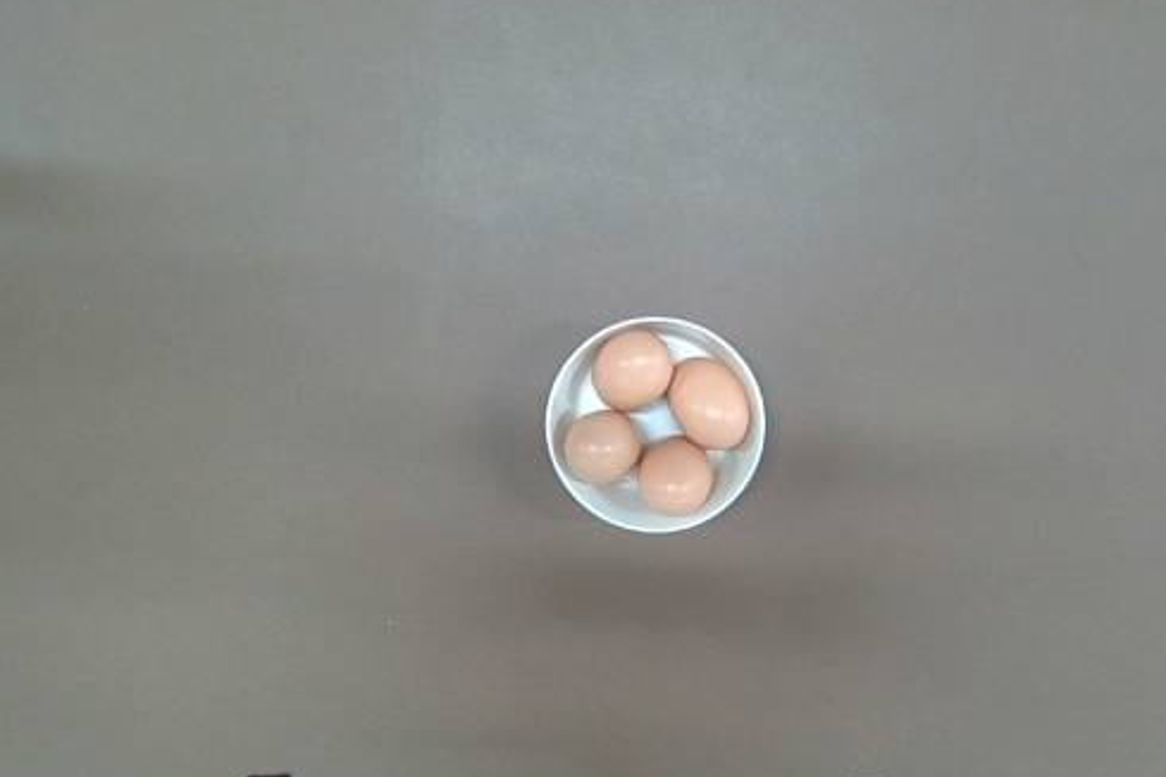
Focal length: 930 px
Q: Would a computed width ratio of the white bowl at (x=616, y=504) over the orange-brown egg at (x=673, y=468) above one be a mistake?
A: no
Q: If someone claimed the white bowl at (x=616, y=504) is larger than the orange-brown egg at (x=673, y=468), would they be in error?
A: no
